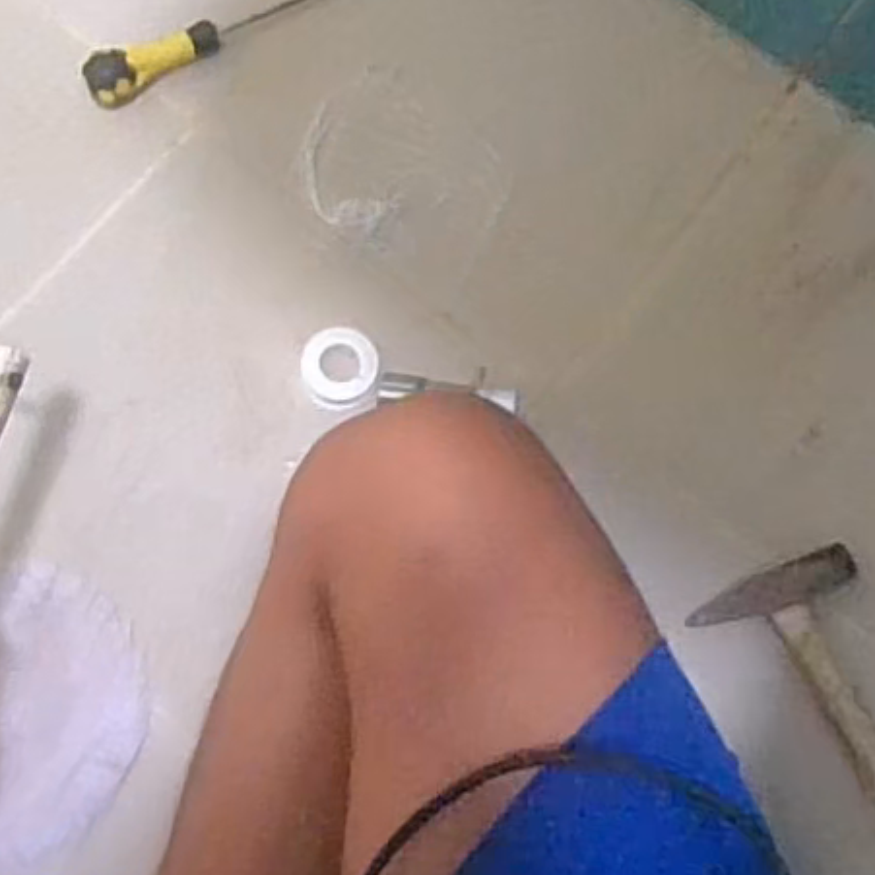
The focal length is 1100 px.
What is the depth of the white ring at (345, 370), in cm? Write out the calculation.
Opposite edges: (343, 326), (343, 414)
True span ≈ 5.6 cm
Span in the image = 414 − 326 = 88 px
Depth = focal length × true span ÷ span in the image = 1100 × 5.6 ÷ 88 = 70.0 cm
